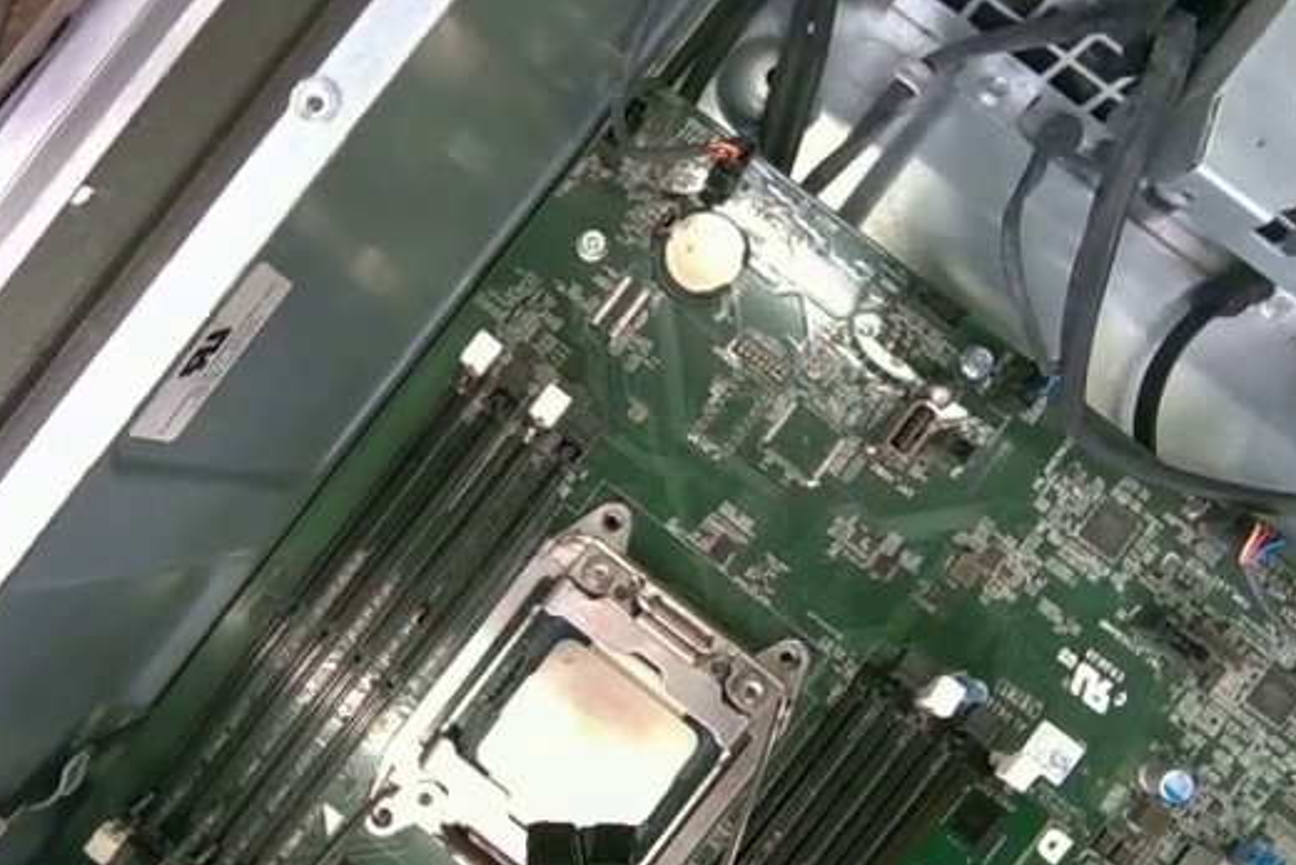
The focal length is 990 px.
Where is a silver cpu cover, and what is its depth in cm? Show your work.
Pixel: (596, 706)
Edges: (466, 644), (708, 832)
Size in pixels = sqrt((708 - 466)**2 + (832 - 644)**2) = 306 px
True size ~ 7.6 cm
Depth = focal length * true size / size in pixels = 990 * 7.6 / 306 = 24.6 cm
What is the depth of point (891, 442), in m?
0.235
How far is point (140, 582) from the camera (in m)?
0.185
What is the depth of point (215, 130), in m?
0.100
